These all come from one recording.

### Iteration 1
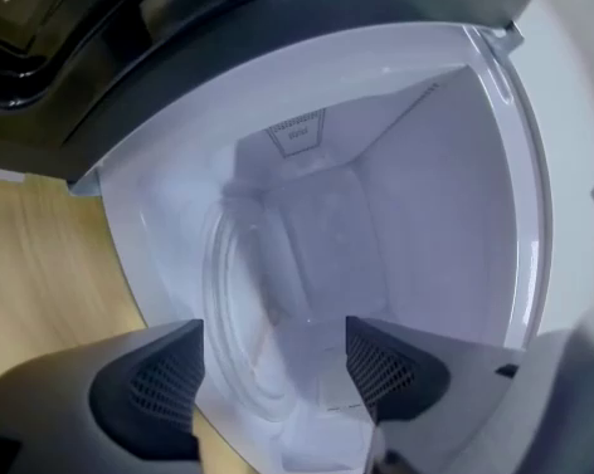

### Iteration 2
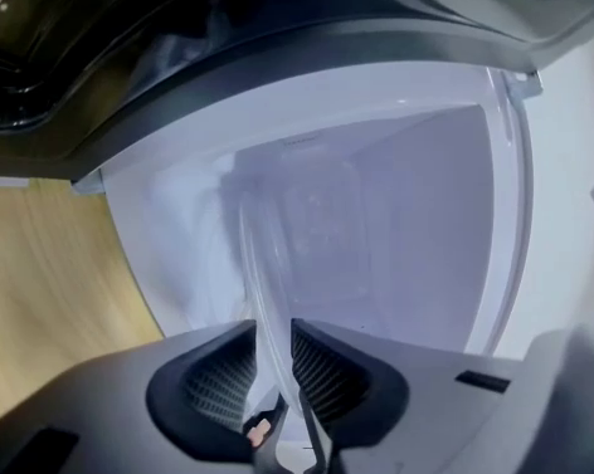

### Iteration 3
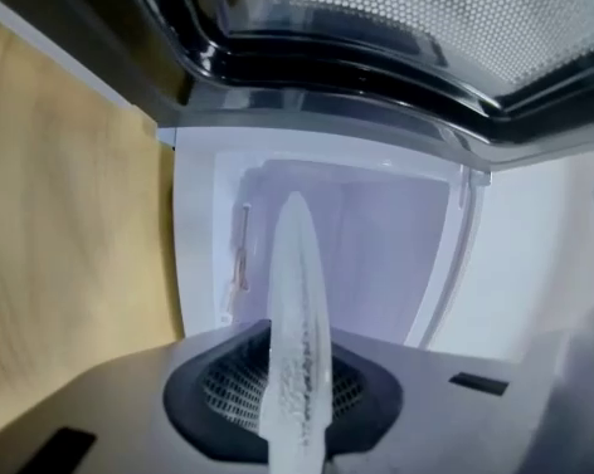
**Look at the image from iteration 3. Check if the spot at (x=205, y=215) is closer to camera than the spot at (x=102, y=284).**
No

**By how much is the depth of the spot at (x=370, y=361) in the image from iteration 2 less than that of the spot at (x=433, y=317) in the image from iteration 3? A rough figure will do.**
4 in

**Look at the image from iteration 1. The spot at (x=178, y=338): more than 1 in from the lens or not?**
Yes

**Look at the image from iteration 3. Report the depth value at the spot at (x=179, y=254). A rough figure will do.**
5 in

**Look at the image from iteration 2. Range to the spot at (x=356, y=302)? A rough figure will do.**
15 in

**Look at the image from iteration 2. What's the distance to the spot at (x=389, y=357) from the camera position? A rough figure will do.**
3 in

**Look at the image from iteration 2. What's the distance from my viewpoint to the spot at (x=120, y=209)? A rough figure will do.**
3 in

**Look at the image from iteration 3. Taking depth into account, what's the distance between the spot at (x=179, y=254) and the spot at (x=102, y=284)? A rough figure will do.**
2 in

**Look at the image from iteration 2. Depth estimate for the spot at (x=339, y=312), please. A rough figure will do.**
15 in

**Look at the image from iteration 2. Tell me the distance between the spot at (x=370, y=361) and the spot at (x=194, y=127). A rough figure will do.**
5 in

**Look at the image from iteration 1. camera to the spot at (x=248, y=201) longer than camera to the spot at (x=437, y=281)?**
Yes

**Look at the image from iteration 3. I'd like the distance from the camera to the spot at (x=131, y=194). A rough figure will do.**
3 in

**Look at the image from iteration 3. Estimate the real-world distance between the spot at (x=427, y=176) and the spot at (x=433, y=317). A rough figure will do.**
5 in

